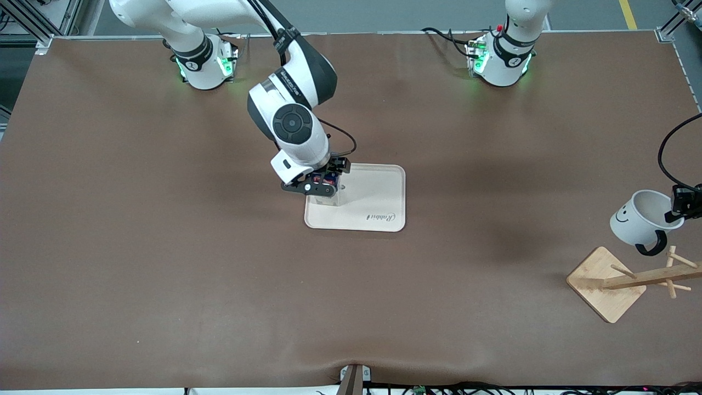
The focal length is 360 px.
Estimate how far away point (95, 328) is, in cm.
100.7
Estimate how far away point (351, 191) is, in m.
1.137
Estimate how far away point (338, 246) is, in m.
1.080
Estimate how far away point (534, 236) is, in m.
1.075
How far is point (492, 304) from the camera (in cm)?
101.0
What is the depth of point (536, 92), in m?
1.251
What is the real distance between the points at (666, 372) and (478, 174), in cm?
70.3
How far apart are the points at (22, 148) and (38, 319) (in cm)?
59.0
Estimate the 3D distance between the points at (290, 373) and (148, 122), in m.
0.951
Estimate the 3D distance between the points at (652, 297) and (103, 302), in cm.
155.1
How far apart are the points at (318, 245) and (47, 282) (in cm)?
79.2
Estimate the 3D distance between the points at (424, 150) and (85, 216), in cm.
109.2
